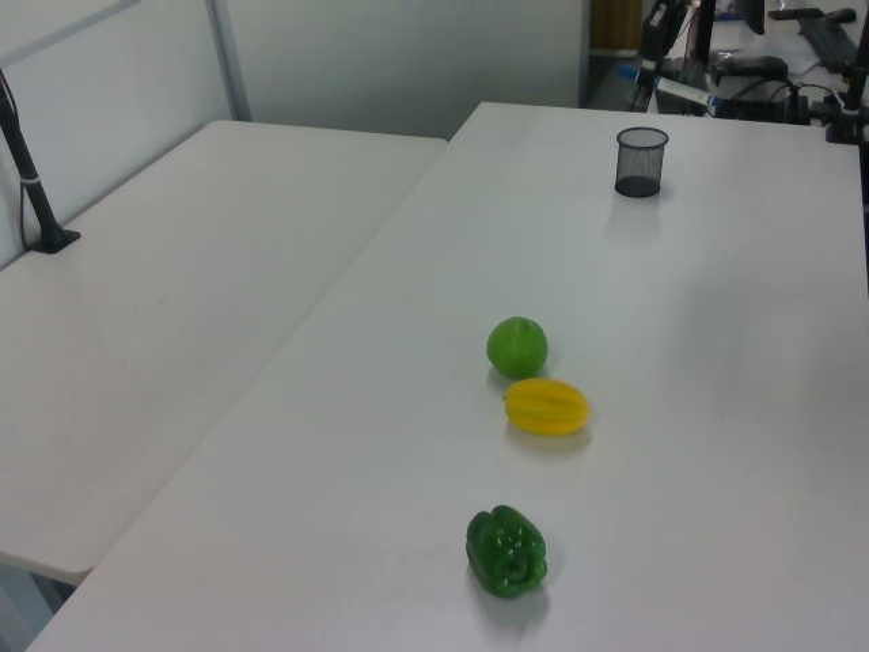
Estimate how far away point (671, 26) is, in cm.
107.1
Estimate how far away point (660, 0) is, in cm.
104.5
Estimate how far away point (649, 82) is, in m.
1.121
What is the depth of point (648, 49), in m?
1.083
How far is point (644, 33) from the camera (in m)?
1.054
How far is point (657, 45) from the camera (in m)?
1.060
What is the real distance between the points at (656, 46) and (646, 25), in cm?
3.4
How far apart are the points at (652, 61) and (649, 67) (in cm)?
0.9
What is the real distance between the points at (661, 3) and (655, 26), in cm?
3.6
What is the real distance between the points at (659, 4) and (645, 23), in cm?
3.1
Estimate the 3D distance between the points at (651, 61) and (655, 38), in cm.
5.2
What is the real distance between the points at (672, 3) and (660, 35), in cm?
4.3
